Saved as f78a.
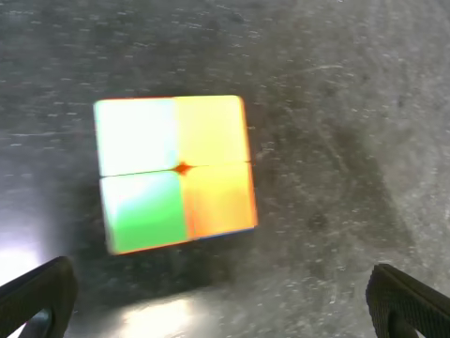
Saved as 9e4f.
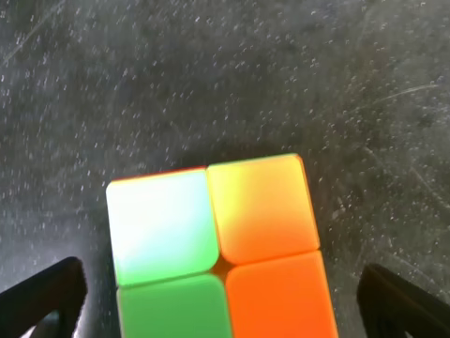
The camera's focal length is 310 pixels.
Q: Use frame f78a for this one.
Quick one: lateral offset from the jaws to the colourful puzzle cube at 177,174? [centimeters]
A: Roughly 1.6 cm left for the colourful puzzle cube at 177,174.
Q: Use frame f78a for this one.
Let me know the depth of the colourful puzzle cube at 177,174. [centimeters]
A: I'd say 10.3 cm.
